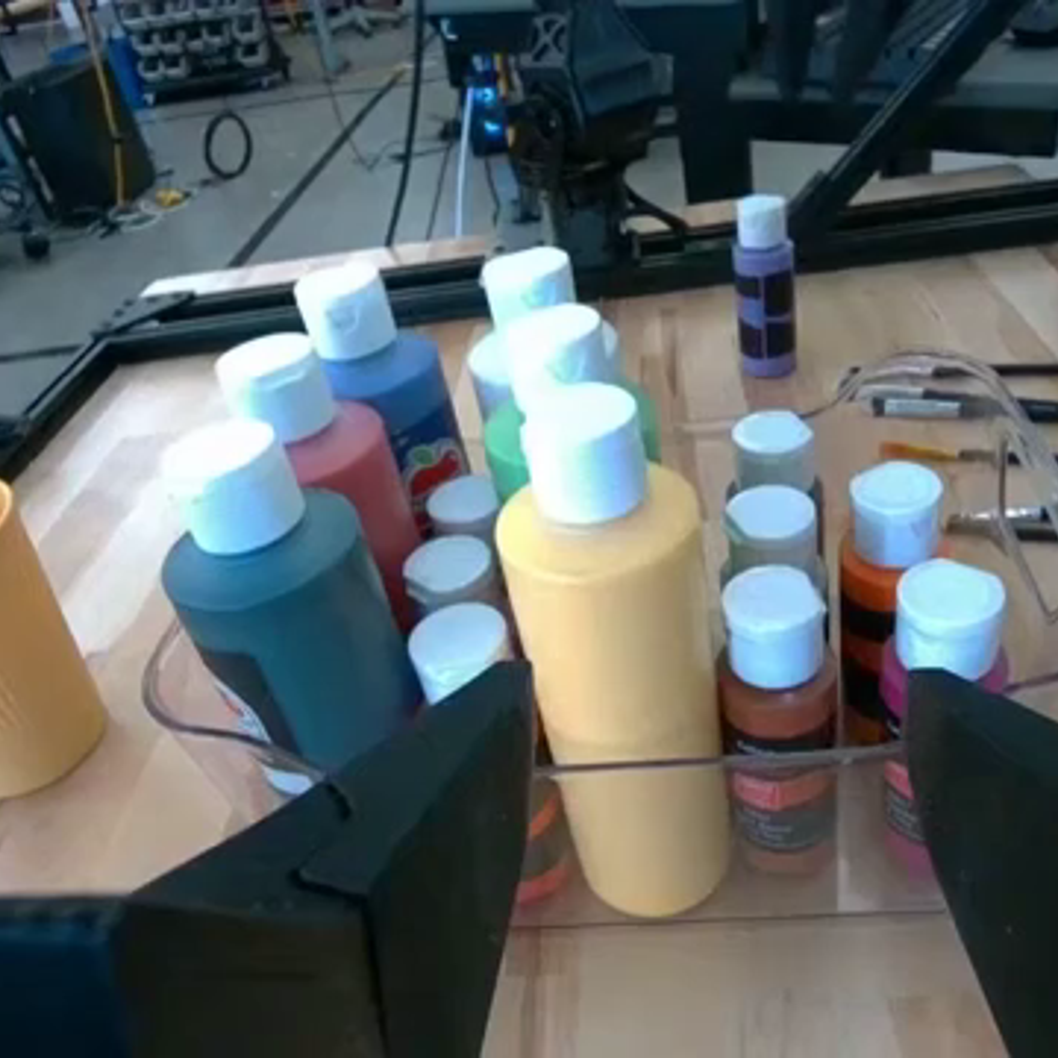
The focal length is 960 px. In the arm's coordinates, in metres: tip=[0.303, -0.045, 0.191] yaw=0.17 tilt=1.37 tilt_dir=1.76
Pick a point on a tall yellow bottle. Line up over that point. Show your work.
Tall yellow bottle: at (598, 530)
Spot straight below the gripper: below the image
Gap right in the image ≈ -0.022 m
Gap up in the image ≈ 0.100 m
Image right, in the arm's axes = (cos(yaw), sin(yaw)) = (cos(0.17), sin(0.17)) = (0.986, 0.169)
Image up, in the arm's axes = (-sin(yaw), cos(yaw)) = (-0.169, 0.986)
Move = gap right * image right + gap up * image up = -0.022 * (0.986, 0.169) + 0.100 * (-0.169, 0.986) = (-0.039, 0.095) m
Goal = tip + move = (0.303, -0.045) + (-0.039, 0.095) = (0.264, 0.050) m
Distance to move = sqrt((-0.039)^2 + 0.095^2) = 0.103 m
Already lined up (within 0.02 m)? 0.103 >= 0.02, so no
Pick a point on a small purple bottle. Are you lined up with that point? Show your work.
Small purple bottle: at (765, 251)
Spot straight below the gripper: below the image
Gap right in the image ≈ 0.054 m
Gap up in the image ≈ 0.438 m
Image right, in the arm's axes = (cos(yaw), sin(yaw)) = (cos(0.17), sin(0.17)) = (0.986, 0.169)
Image up, in the arm's axes = (-sin(yaw), cos(yaw)) = (-0.169, 0.986)
Move = gap right * image right + gap up * image up = 0.054 * (0.986, 0.169) + 0.438 * (-0.169, 0.986) = (-0.021, 0.441) m
Goal = tip + move = (0.303, -0.045) + (-0.021, 0.441) = (0.282, 0.396) m
Distance to move = sqrt((-0.021)^2 + 0.441^2) = 0.441 m
Lined up (within 0.02 m)? 0.441 >= 0.02, so no
